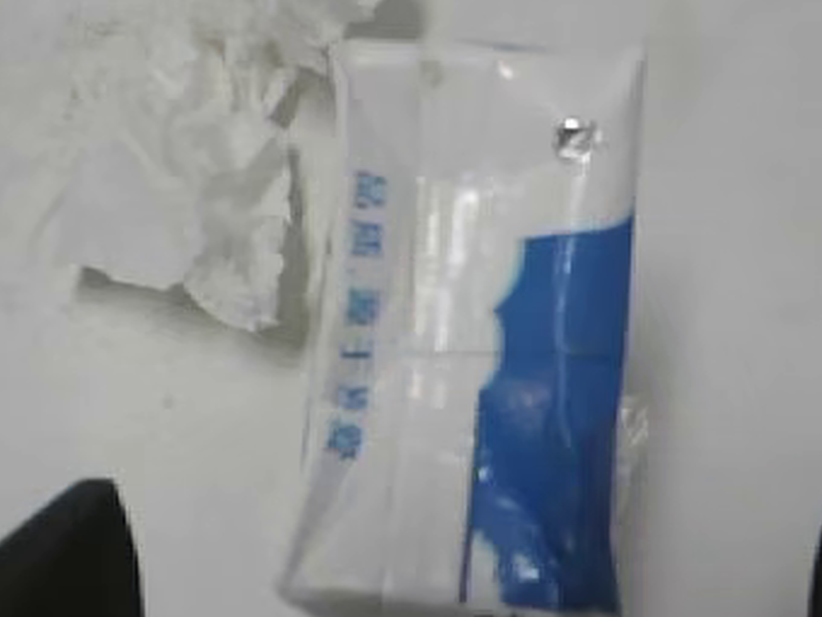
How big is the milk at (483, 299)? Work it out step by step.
Real span ≈ 5.8 cm
Edges: (452, 616), (509, 47)
Apparent span = √((509 - 452)² + (616 - 47)²) = 572 px
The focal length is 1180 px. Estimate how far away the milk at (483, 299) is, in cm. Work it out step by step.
Distance from the camera = focal length · real span / apparent span = 1180 · 5.8 / 572 = 12.0 cm
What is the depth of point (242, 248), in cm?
20.9
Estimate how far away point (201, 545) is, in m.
0.214
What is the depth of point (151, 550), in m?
0.214
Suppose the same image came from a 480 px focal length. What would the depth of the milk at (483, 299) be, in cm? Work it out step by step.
Distance from the camera = focal length · real span / apparent span = 480 · 5.8 / 572 = 4.9 cm
